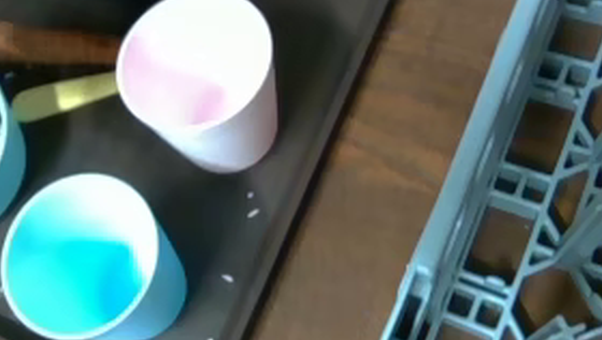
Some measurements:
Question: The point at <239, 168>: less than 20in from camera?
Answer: Yes.

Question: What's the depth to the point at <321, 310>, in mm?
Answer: 369

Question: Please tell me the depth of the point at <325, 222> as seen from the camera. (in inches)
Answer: 15.2

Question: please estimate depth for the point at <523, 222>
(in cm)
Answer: 36.6

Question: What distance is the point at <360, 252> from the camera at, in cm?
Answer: 37.8

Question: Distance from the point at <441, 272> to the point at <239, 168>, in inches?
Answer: 5.7

